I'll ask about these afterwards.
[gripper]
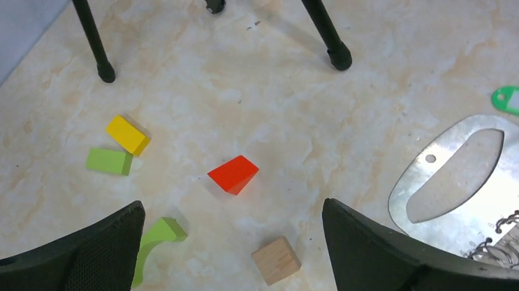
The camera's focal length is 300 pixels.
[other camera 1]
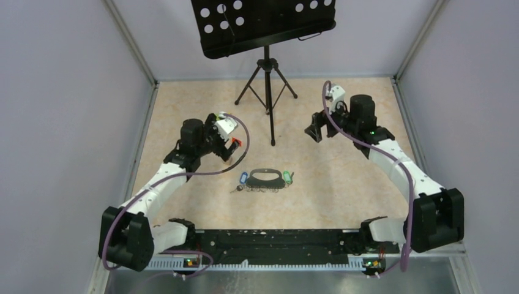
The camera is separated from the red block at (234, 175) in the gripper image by two hundred eighty millimetres.
